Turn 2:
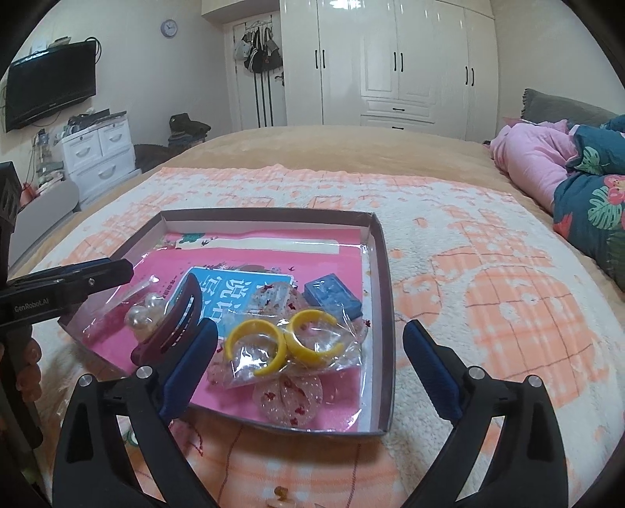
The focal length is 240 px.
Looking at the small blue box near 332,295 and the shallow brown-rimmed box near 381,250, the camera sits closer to the small blue box.
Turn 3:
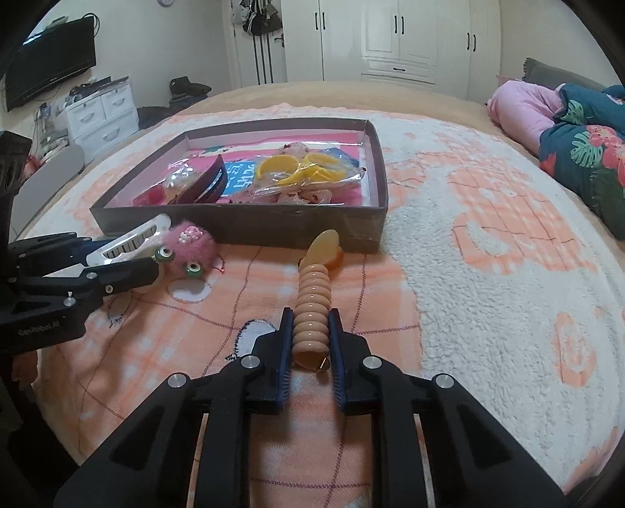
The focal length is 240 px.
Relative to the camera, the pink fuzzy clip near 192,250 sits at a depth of 5.6 inches.
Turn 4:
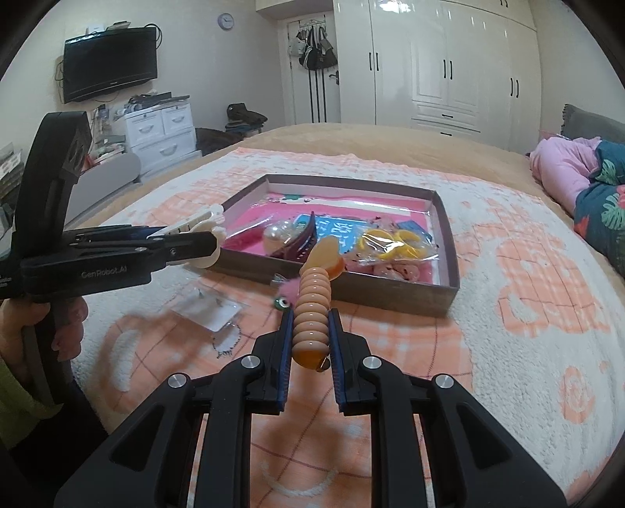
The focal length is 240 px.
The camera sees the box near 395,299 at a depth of 7.8 inches.
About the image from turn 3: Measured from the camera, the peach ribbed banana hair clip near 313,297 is 4.7 inches away.
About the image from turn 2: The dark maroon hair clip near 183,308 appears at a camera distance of 6.9 inches.
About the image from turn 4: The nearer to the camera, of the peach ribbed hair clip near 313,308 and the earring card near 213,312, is the peach ribbed hair clip.
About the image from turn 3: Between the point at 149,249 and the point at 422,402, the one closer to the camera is the point at 422,402.
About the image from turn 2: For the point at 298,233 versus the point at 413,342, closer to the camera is the point at 413,342.
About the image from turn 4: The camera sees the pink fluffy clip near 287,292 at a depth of 7.6 inches.
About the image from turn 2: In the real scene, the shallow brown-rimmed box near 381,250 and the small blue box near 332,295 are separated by 2.6 inches, point to point.
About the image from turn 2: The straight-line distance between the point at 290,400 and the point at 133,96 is 93.2 inches.
